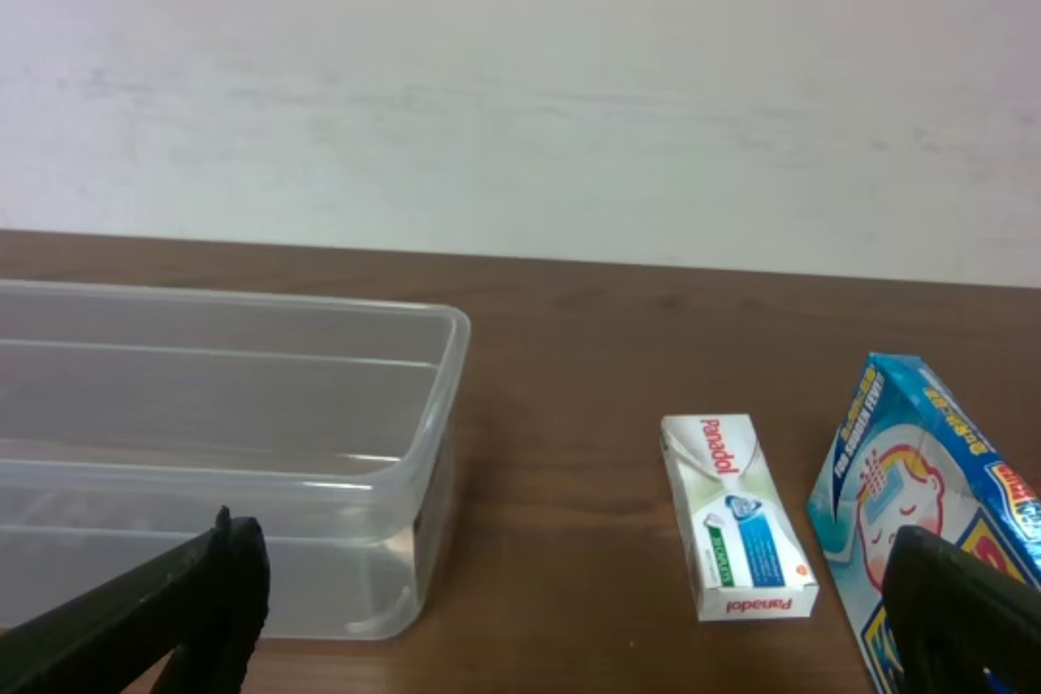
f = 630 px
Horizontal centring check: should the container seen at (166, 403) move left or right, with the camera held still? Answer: right
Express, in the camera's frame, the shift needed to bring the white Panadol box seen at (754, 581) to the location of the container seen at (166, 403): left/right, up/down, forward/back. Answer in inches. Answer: left 11.8, up 2.8 and forward 2.7
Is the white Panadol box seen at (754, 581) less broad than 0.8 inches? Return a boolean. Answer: false
